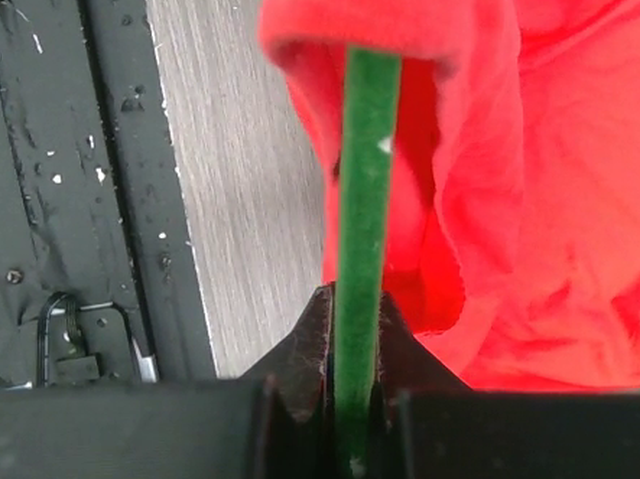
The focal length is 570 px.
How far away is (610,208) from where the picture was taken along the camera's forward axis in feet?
1.387

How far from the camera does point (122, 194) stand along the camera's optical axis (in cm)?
41.2

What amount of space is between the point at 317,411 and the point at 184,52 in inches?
14.36

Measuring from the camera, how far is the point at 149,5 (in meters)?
0.390

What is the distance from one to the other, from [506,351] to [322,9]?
399mm

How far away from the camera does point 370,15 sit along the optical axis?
0.065 metres

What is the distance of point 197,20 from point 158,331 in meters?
0.222

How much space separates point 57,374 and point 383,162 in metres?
0.402

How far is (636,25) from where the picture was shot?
406mm

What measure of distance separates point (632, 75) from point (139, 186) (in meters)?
0.377

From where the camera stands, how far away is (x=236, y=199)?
0.411 metres

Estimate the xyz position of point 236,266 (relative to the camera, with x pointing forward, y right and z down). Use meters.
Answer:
(0.417, -0.060, 0.019)

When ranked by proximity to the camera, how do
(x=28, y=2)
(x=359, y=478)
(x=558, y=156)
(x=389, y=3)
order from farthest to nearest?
1. (x=558, y=156)
2. (x=28, y=2)
3. (x=359, y=478)
4. (x=389, y=3)

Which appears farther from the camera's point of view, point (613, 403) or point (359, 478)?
point (359, 478)

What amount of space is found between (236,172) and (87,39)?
13.3 centimetres

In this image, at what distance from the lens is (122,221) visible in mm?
409

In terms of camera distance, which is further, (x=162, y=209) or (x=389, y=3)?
(x=162, y=209)

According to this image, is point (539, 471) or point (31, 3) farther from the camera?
point (31, 3)

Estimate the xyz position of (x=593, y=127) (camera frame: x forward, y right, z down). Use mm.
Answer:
(414, 209, -86)

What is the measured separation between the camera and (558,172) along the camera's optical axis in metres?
0.417

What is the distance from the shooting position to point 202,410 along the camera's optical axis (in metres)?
0.039

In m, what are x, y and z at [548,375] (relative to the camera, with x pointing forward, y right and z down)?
(0.422, 0.176, 0.105)

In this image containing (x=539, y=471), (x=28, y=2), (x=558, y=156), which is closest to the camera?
(x=539, y=471)
